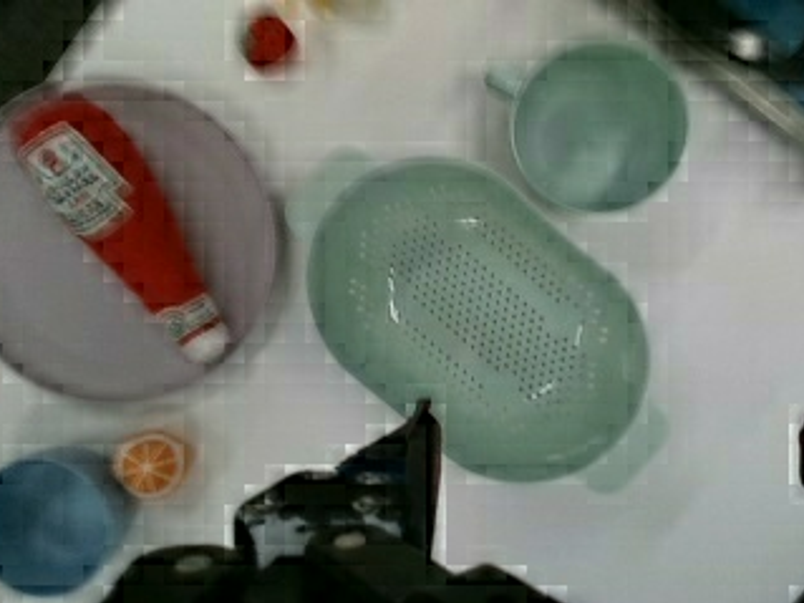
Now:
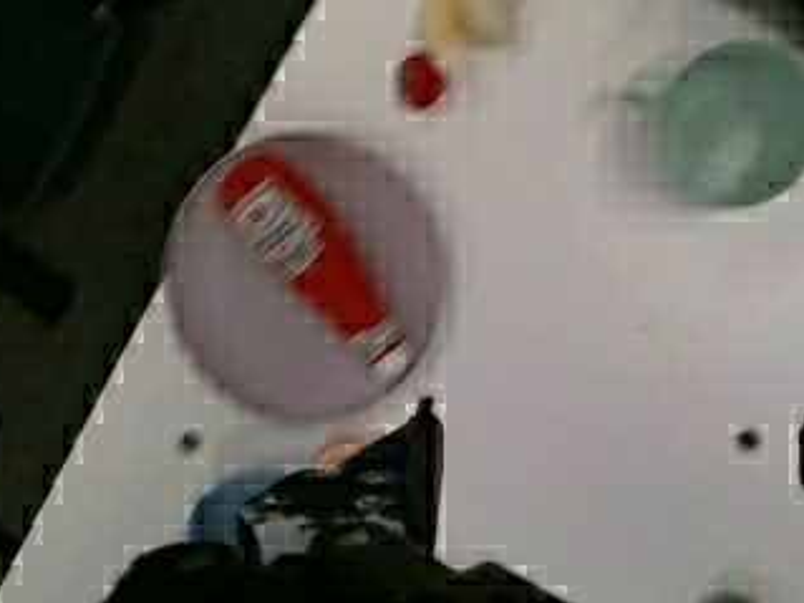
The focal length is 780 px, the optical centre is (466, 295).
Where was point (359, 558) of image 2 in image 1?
on the gripper
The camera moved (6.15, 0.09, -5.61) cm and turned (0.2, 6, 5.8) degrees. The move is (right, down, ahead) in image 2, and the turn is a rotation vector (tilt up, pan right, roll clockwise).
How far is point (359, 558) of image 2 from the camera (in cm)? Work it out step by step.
In image 1: it moves with the camera, so can't triangulate
Estimated depth ≈ 9.9 cm
